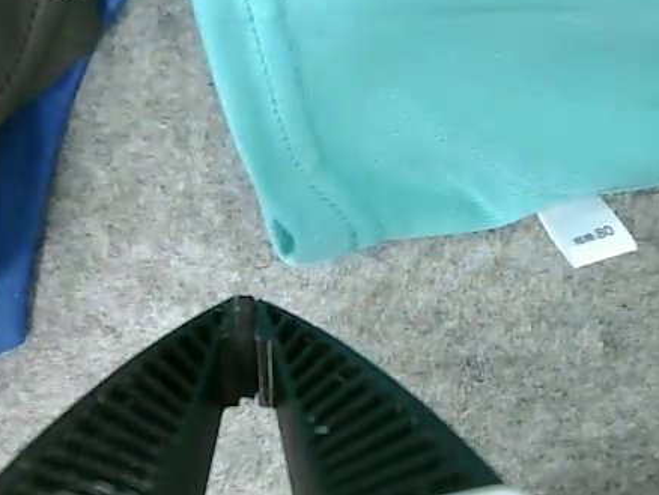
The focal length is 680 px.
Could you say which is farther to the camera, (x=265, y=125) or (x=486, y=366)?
(x=486, y=366)

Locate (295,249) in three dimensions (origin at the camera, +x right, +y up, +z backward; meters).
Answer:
(-0.008, 0.000, -0.170)

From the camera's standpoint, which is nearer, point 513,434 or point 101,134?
point 101,134

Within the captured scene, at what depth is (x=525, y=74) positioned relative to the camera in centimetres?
15.9

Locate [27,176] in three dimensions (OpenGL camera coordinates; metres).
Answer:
(-0.071, 0.016, -0.156)

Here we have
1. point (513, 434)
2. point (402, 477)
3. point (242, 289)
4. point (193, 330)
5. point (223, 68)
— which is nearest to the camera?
point (402, 477)

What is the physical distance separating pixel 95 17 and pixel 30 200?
4.7cm

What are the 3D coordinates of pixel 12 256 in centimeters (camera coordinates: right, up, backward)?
(-7.6, -0.2, -16.2)

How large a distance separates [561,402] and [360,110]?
3.96 inches

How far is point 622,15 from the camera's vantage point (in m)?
0.155

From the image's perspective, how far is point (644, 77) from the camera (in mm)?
161

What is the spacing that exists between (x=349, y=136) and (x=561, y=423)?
0.103 m

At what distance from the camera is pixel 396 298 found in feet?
0.598

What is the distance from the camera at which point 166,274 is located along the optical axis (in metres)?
0.176

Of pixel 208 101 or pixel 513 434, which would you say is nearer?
pixel 208 101

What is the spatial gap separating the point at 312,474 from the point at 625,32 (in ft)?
0.405

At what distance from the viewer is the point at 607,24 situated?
0.510 feet

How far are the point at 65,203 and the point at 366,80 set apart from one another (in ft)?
0.263

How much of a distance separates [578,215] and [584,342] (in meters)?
0.037

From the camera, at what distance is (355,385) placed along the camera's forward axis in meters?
0.105

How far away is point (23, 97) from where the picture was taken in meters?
0.132

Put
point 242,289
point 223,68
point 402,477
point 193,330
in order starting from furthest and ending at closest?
point 242,289, point 223,68, point 193,330, point 402,477

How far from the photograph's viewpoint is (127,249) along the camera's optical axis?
0.173m
